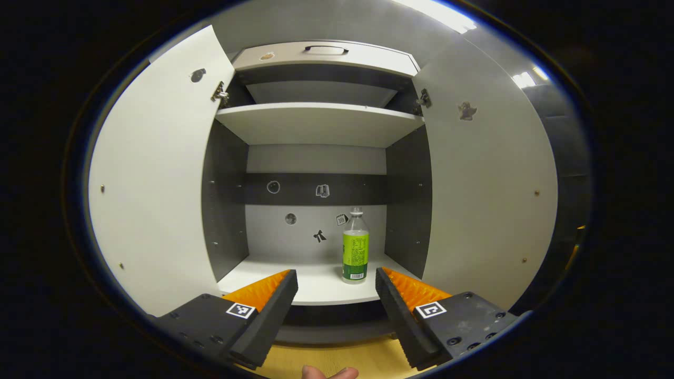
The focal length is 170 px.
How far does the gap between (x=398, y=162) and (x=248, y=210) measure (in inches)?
20.29

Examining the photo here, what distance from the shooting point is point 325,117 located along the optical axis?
0.346m

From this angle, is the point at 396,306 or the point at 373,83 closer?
the point at 396,306

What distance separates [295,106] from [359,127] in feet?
0.588

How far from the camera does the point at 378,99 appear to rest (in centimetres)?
48.0

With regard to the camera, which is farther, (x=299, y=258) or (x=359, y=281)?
(x=299, y=258)

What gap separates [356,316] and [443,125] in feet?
2.134

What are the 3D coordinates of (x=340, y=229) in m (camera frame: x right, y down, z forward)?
(0.014, 0.140, 0.546)

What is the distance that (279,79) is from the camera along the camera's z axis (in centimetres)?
34.7

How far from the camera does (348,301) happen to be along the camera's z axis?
28.1cm

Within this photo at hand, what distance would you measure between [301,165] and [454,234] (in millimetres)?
482

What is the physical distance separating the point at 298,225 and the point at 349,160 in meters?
0.302

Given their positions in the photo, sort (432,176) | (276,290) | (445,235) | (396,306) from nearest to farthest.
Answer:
(396,306), (276,290), (445,235), (432,176)

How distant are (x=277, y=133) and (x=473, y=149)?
47.1 centimetres

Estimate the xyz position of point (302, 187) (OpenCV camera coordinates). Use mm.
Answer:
(-109, -19, 536)

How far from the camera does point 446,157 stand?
0.883ft

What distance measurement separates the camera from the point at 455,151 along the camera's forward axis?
0.790ft

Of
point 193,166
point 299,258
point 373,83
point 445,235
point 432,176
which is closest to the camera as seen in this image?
point 193,166

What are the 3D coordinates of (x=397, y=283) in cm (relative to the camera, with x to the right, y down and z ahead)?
(4.8, 8.2, 10.9)

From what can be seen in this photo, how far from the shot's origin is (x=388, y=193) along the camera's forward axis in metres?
0.553

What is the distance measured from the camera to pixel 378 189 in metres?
0.563

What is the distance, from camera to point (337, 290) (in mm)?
325

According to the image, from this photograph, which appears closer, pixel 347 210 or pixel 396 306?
pixel 396 306
